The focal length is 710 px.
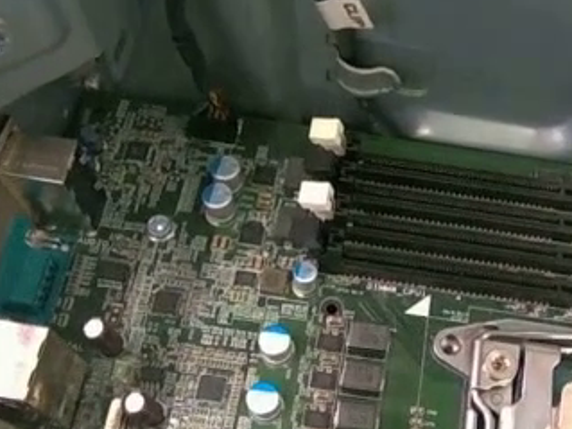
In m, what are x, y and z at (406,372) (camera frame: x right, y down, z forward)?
(0.031, 0.040, 0.178)

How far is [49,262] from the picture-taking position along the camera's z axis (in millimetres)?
192

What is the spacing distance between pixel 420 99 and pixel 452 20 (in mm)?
32

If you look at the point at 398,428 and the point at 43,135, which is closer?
the point at 398,428

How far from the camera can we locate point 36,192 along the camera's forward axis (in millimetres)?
187

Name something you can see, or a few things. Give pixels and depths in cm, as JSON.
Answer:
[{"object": "motherboard", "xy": [217, 395], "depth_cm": 17.8}]

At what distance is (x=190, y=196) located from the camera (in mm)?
206

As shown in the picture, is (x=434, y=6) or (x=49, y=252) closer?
(x=434, y=6)

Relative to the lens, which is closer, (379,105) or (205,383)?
(205,383)

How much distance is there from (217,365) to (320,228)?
43 millimetres

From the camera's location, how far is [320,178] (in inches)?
7.49

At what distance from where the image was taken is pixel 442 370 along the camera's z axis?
0.583 feet

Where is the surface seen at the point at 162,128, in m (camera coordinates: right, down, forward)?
(-0.035, -0.024, 0.218)

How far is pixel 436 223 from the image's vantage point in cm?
19.7

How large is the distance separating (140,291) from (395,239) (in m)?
0.069

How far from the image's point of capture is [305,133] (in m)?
0.215

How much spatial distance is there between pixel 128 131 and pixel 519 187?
0.113 metres

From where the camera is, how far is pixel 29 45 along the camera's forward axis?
0.154m
